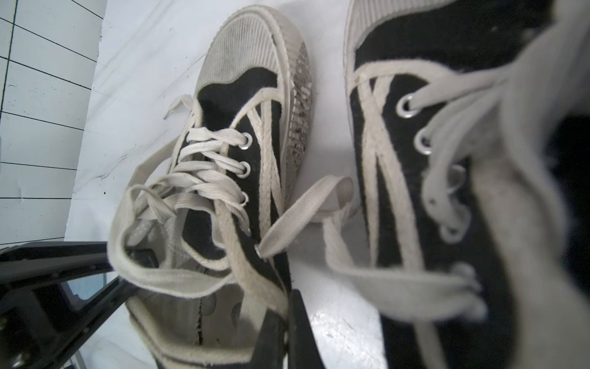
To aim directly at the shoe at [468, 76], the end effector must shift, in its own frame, up.
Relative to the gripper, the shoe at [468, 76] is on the right.
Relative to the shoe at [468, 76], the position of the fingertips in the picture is lower.
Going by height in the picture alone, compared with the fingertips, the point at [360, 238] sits higher.
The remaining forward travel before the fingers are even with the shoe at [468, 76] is 12mm.
